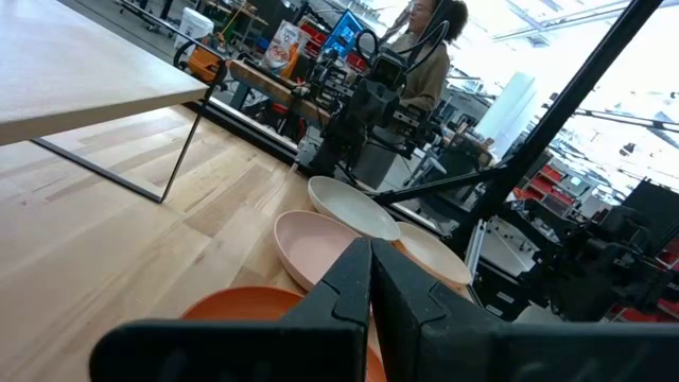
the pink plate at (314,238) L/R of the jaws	left
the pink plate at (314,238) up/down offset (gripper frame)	19.2 cm down
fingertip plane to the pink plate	38.3 cm
